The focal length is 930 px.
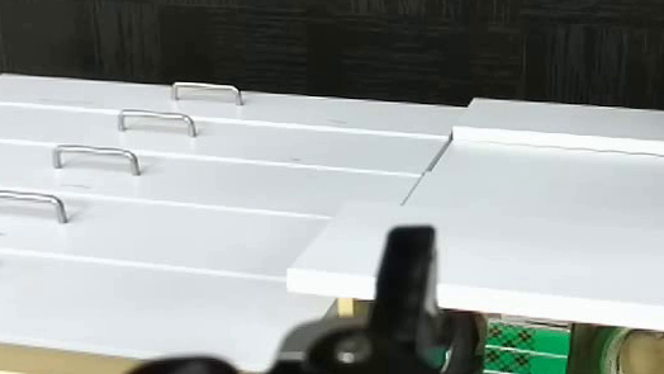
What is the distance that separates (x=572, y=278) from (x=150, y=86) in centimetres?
99.4

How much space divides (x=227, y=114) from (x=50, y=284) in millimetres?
529

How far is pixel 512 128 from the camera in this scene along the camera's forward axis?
124.3 centimetres

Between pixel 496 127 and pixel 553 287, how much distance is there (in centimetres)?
59.2

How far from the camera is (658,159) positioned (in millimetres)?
1133

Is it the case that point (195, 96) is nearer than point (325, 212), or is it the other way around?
point (325, 212)

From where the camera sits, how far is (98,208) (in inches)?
42.77

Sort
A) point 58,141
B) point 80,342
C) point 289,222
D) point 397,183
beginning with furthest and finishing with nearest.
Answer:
point 58,141, point 397,183, point 289,222, point 80,342

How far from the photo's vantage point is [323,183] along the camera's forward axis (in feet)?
3.71

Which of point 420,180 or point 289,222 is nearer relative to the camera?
point 289,222

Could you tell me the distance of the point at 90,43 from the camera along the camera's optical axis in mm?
1703

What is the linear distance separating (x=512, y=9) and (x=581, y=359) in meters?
0.80

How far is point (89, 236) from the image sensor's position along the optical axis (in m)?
1.02

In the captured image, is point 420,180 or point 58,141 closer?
point 420,180

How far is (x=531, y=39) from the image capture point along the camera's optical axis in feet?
4.67

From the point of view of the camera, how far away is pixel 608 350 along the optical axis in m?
0.72

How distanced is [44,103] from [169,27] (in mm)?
256

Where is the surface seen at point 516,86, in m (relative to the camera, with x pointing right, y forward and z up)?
(0.293, 1.459, 0.160)

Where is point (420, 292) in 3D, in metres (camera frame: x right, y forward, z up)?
(0.013, 0.133, -0.015)

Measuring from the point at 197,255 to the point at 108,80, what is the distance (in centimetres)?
70.6

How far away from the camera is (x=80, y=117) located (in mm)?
1414

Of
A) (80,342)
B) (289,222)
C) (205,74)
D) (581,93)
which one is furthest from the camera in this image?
(205,74)

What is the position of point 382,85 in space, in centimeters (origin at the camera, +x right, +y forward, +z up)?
(8.4, 154.2, 16.7)
